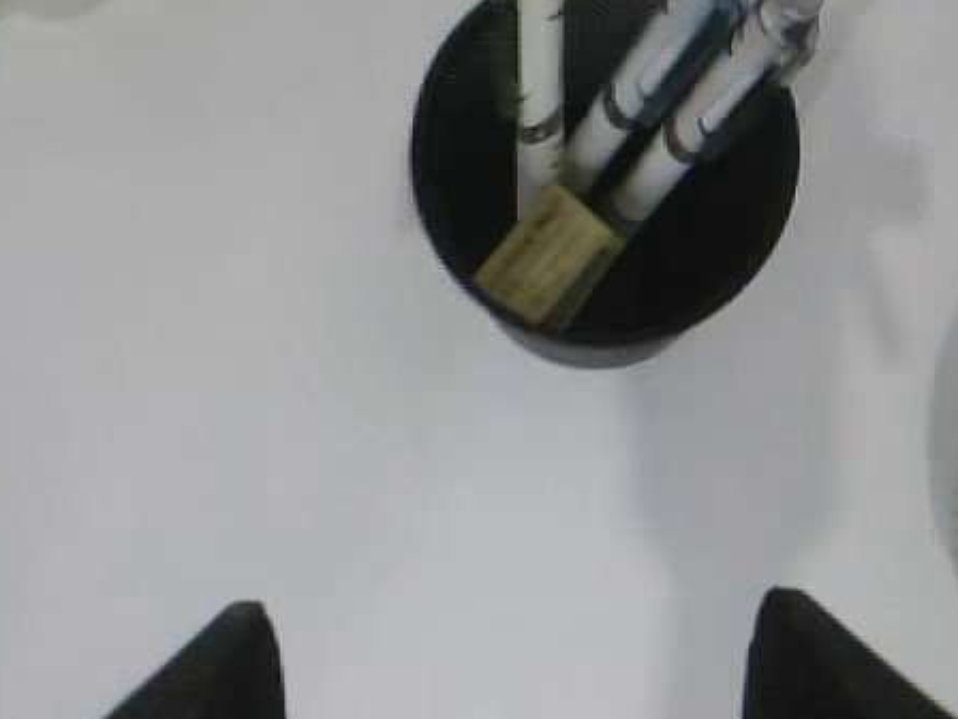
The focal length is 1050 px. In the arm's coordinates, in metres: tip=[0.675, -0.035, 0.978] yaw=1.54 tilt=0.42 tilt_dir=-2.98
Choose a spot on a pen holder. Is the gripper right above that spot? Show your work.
Pen holder: pixel (711, 236)
Where the gripper would land: (562, 526)
Gap right in the picture ≈ 0.038 m
Gap up in the picture ≈ 0.076 m
Picture right, in the arm's axes = (cos(yaw), sin(yaw)) = (cos(1.54), sin(1.54)) = (0.031, 1.000)
Picture up, in the arm's axes = (-sin(yaw), cos(yaw)) = (-1.000, 0.031)
Move = gap right · picture right + gap up · picture up = 0.038 · (0.031, 1.000) + 0.076 · (-1.000, 0.031) = (-0.075, 0.040) m
New position = tip + move = (0.675, -0.035) + (-0.075, 0.040) = (0.600, 0.005) m
Distance to move = √((-0.075)² + 0.040²) = 0.085 m
Lined up (within 0.02 m)? 0.085 ≥ 0.02, so no
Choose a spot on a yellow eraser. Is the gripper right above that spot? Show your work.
Yellow eraser: pixel (559, 249)
Where the gripper would land: (562, 526)
Gap right in the picture ≈ 0.001 m
Gap up in the picture ≈ 0.071 m
Picture right, in the arm's axes = (cos(yaw), sin(yaw)) = (cos(1.54), sin(1.54)) = (0.031, 1.000)
Picture up, in the arm's axes = (-sin(yaw), cos(yaw)) = (-1.000, 0.031)
Move = gap right · picture right + gap up · picture up = 0.001 · (0.031, 1.000) + 0.071 · (-1.000, 0.031) = (-0.071, 0.003) m
New position = tip + move = (0.675, -0.035) + (-0.071, 0.003) = (0.604, -0.032) m
Distance to move = √((-0.071)² + 0.003²) = 0.071 m
Lined up (within 0.02 m)? 0.071 ≥ 0.02, so no
